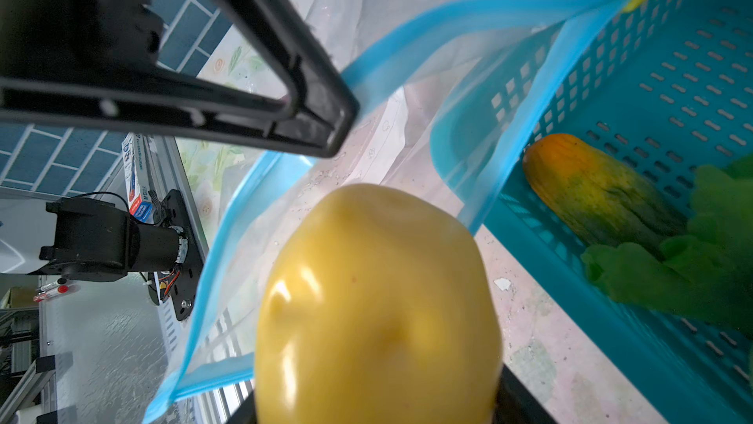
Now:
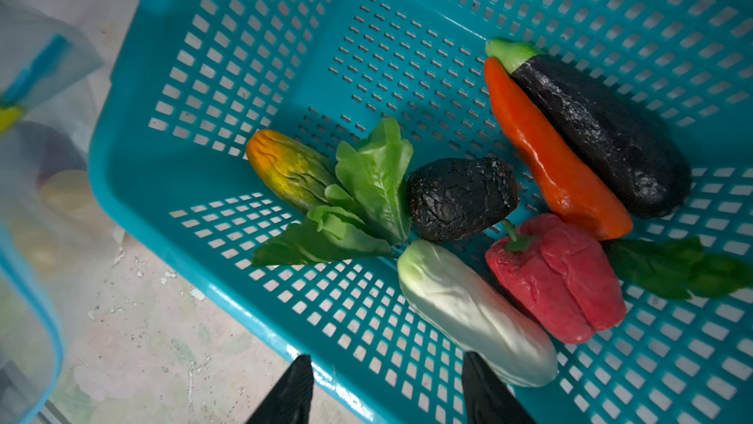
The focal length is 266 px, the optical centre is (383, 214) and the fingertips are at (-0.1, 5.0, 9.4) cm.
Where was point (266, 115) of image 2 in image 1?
[554, 122]
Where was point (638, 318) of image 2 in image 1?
out of view
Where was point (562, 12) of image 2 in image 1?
out of view
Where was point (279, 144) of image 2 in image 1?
[591, 152]
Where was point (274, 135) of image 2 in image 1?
[579, 141]
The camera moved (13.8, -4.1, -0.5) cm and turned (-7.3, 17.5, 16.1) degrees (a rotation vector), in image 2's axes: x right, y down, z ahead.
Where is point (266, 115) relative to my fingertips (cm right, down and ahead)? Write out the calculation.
In image 1: (554, 122)
Lens distortion: small
Corrected for the turn = (554, 122) rotated by (7.3, -17.5, -16.1) degrees = (430, 65)
Shift in x = 430 - 266 = 164 px
Pixels from centre = 430 - 383 = 47 px
Depth = (focal length × move right - pixels from centre × move ahead) / shift = (266 × 13.8 - 47 × (-0.5)) / 164 = (3670.8 - (-23.5)) / 164 = 3694.3 / 164 = 22.5 cm
Right of the camera ≈ -9.9 cm
Down from the camera ≈ -7.9 cm
Offset = (right, down, depth) - fingertips = (-9.9, -7.9, 22.5) - (-0.1, 5.0, 9.4) = (-9.8, -12.9, 13.1) cm
Between the fingers? no
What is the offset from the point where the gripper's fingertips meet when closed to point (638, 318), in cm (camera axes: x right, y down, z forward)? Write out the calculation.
In image 1: out of view, so can't triangulate
Estimated depth ≈ 16.4 cm
Right of the camera ≈ 15.8 cm
Down from the camera ≈ 5.9 cm
Offset = (right, down, depth) - fingertips = (15.8, 5.9, 16.4) - (-0.1, 5.0, 9.4) = (15.9, 0.9, 7.0) cm
Between the fingers? no
